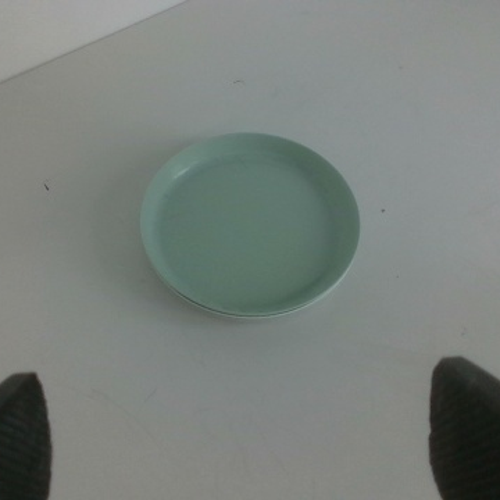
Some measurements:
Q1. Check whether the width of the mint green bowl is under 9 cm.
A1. No.

